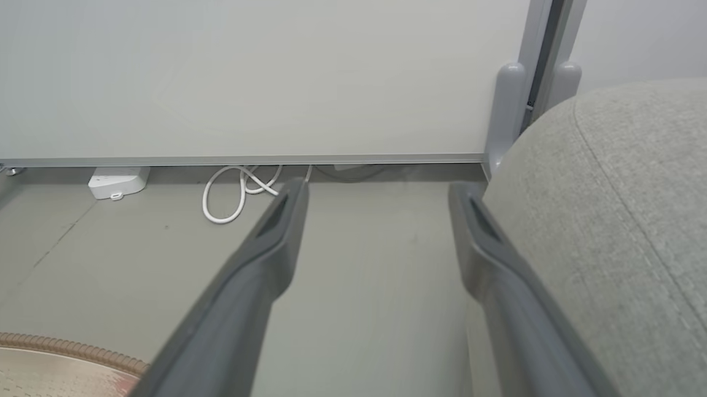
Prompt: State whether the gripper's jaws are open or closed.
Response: Open, with nothing between them

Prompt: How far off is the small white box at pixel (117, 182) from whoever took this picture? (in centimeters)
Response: About 71.0 cm

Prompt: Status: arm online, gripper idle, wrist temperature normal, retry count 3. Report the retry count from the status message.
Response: The retry count is 3.

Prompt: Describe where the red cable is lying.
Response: The cable is white, not red, and it lies on the floor by the bottom edge of the panel.

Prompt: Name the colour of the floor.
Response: Pale grey

